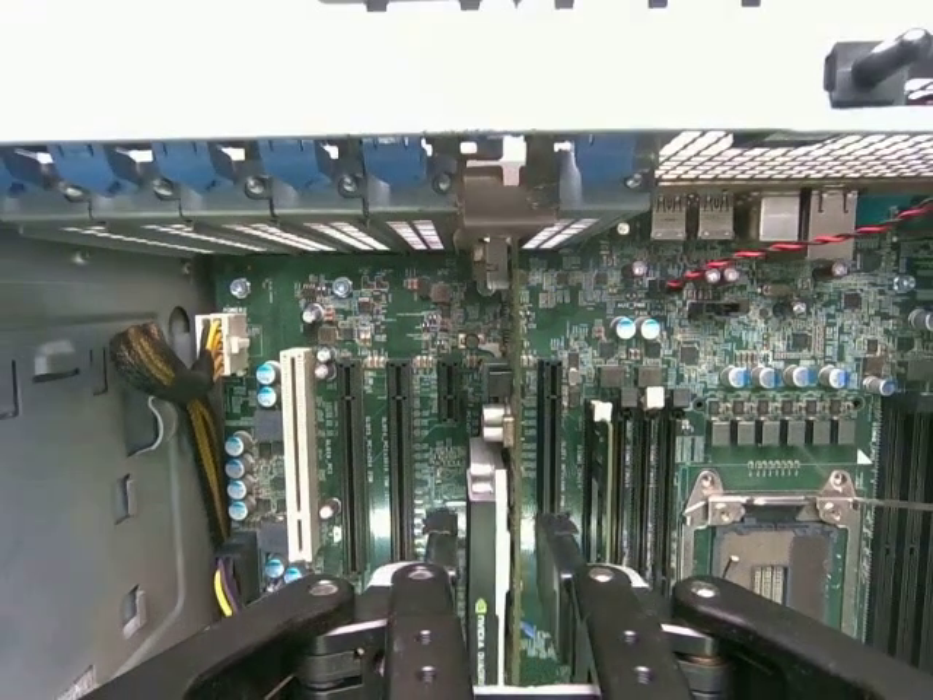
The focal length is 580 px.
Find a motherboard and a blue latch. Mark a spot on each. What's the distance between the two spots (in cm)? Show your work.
Motherboard: pixel (697, 419), depth: about 23.8 cm
Blue latch: pixel (98, 168), depth: about 11.3 cm
Difference in the image plane: about 18.1 cm
Depth difference = 23.8 - 11.3 = 12.5 cm
Distance = sqrt(difference in the image plane^2 + depth difference^2) = sqrt(18.1^2 + 12.5^2) = 22.0 cm
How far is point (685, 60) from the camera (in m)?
0.081
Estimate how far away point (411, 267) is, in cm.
23.3
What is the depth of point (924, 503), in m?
0.239
